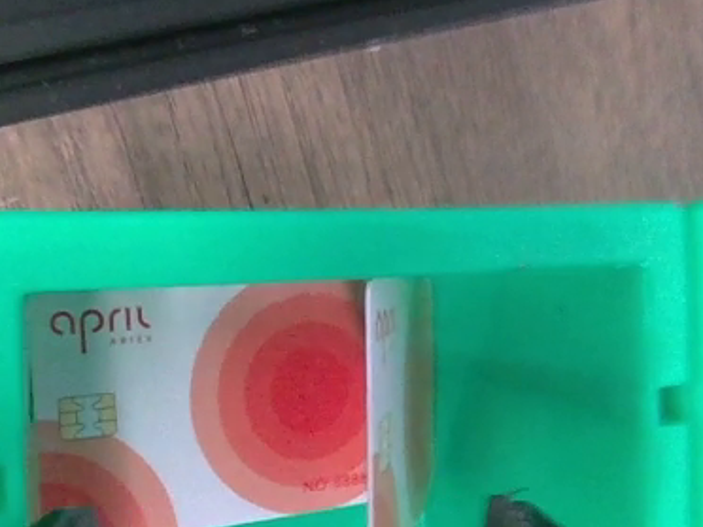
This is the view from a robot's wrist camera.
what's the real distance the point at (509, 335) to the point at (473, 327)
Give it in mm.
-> 13 mm
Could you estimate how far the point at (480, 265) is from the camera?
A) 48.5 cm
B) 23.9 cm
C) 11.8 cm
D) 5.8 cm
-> C)
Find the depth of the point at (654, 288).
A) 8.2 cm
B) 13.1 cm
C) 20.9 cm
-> B)
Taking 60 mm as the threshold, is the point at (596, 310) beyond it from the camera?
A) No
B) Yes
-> B)
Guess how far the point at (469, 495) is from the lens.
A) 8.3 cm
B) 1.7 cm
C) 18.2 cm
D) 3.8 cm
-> C)
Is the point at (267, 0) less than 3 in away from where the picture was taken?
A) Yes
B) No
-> B)
